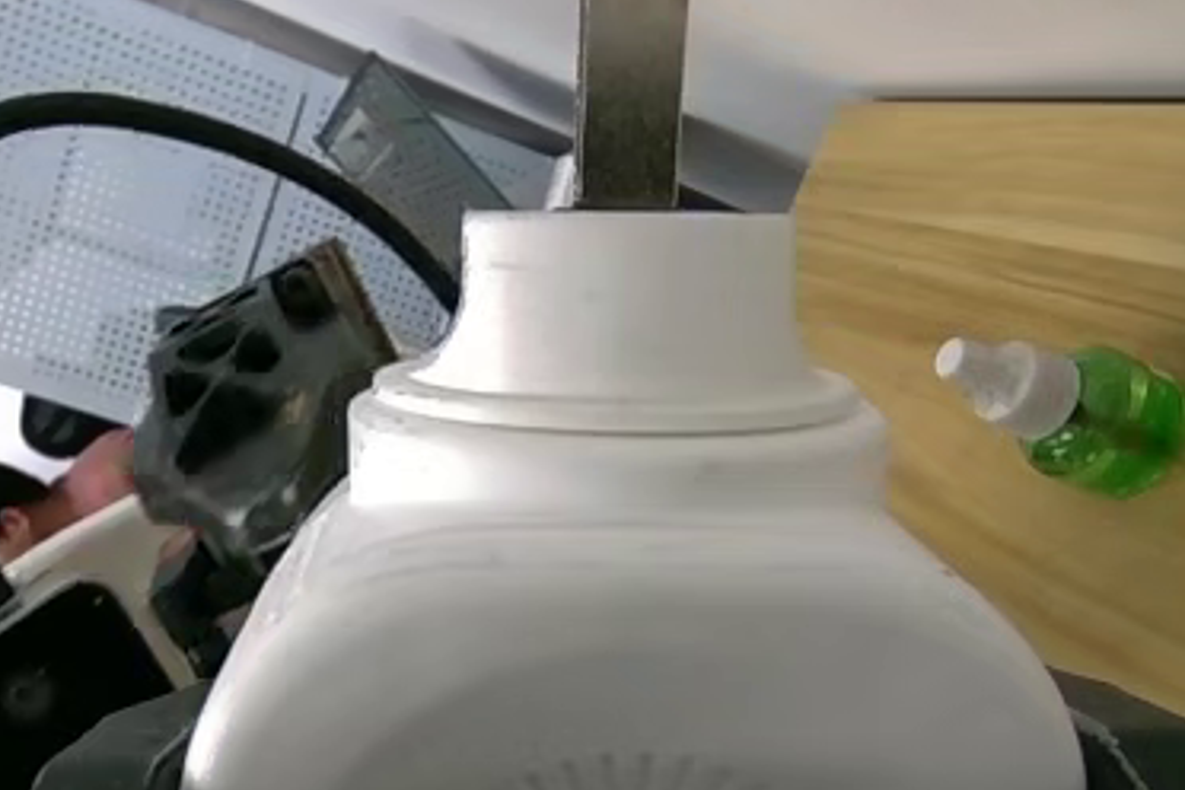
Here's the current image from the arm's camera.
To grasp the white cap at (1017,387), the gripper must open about 0.025 metres.
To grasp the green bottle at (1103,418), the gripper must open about 0.037 metres.
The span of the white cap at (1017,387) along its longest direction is 0.041 metres.
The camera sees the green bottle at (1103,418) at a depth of 0.367 metres.
